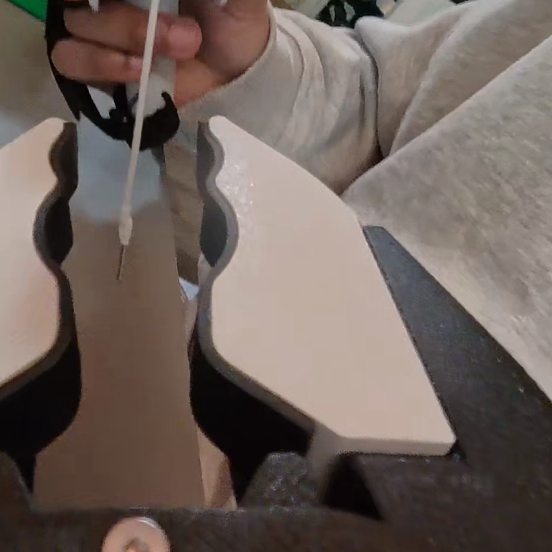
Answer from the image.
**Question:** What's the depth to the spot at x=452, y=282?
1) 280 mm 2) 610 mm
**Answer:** 1) 280 mm

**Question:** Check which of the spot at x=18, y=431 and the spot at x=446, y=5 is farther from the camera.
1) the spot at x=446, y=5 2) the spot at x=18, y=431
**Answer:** 1) the spot at x=446, y=5

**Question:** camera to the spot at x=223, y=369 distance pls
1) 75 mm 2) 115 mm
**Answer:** 1) 75 mm

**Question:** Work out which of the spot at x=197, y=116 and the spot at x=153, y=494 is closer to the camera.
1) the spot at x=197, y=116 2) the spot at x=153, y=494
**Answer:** 2) the spot at x=153, y=494

